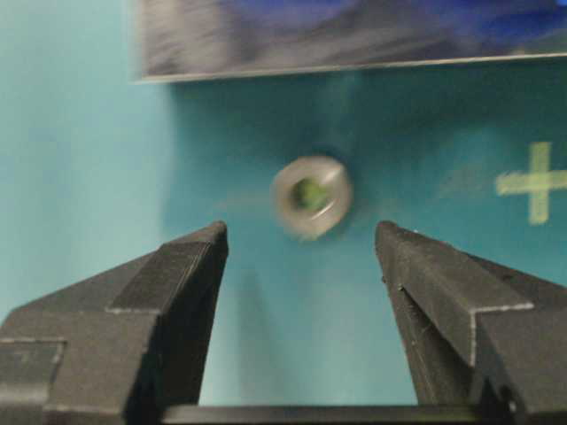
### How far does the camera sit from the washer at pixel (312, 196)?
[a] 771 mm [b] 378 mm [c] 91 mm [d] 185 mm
[d]

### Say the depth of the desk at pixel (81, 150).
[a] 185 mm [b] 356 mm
[a]

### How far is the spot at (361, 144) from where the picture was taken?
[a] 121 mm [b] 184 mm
[b]

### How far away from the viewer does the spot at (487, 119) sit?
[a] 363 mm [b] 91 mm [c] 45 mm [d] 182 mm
[d]

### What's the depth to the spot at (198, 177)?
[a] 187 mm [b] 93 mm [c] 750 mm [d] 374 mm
[a]

